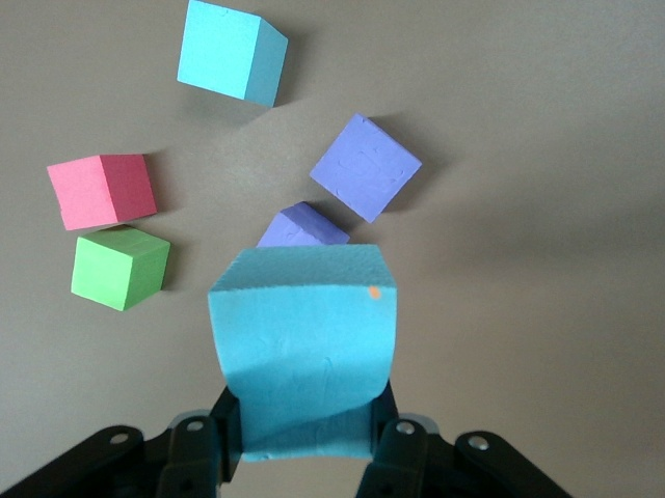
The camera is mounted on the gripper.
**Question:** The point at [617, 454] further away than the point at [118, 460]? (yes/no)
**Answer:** Yes.

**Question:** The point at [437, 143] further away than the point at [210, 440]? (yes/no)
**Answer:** Yes.

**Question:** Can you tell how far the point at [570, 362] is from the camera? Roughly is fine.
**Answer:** 14 inches.

